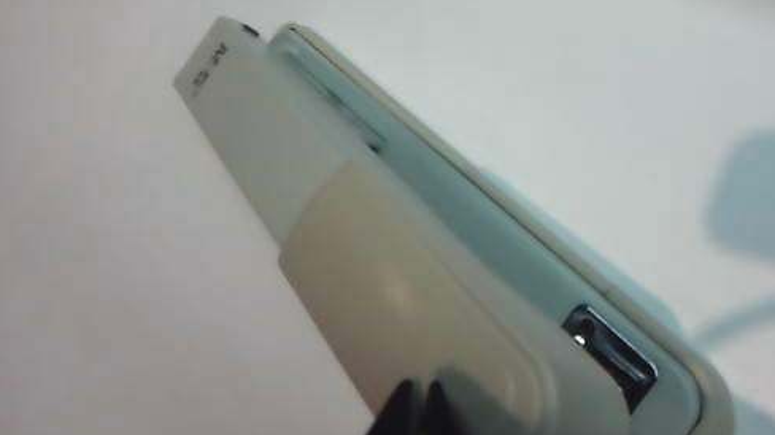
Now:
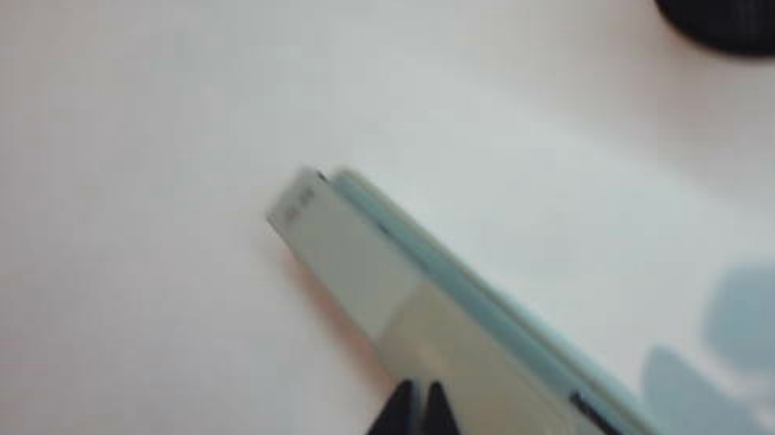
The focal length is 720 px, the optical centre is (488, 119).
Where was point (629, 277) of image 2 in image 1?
[660, 146]
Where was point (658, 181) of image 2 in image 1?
[701, 10]
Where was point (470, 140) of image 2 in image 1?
out of view
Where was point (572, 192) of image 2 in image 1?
[580, 37]
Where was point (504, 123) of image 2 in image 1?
out of view
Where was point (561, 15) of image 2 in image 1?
out of view
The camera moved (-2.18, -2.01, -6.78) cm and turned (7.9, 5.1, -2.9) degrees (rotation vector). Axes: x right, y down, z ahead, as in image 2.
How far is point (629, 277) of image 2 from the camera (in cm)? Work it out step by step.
In image 1: (660, 146)
Lens distortion: small
Corrected for the turn = (660, 146) rotated by (-7.9, -5.1, 2.9) degrees = (591, 252)
Disparity in x = 591 - 629 = -38 px
Pixels from centre = 591 - 488 = 103 px
Depth = (focal length * move right - pixels from centre * move ahead) / disparity = (720 * (-2.18) - 103 * (-6.78)) / (-38) = (-1569.6 - (-698.34)) / (-38) = -871.26 / (-38) = 22.9 cm
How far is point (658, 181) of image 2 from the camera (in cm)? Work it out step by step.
In image 1: (701, 10)
Lens distortion: small
Corrected for the turn = (701, 10) rotated by (-7.9, -5.1, 2.9) degrees = (634, 120)
Disparity in y = 120 - 181 = -61 px
Pixels from centre = 120 - 119 = 1 px
Depth = (focal length * move down - pixels from centre * move ahead) / disparity = (720 * (-2.01) - 1 * (-6.78)) / (-61) = (-1447.2 - (-6.78)) / (-61) = -1440.42 / (-61) = 23.6 cm
